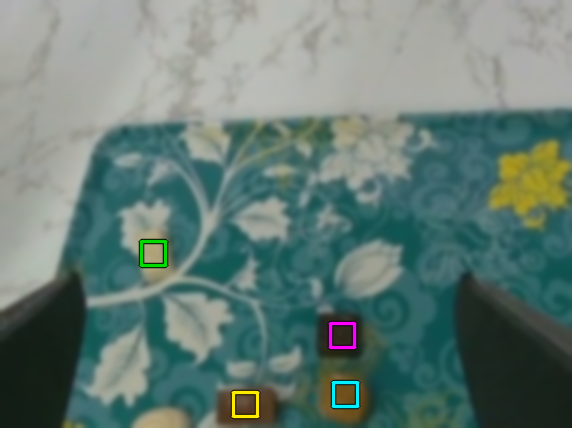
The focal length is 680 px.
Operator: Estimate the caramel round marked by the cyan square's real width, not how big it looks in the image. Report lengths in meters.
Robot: 0.029 metres.
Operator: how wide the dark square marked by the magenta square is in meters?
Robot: 0.026 metres.
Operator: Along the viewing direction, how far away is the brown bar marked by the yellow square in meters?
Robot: 0.404 metres.
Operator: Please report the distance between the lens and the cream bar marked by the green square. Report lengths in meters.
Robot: 0.473 metres.
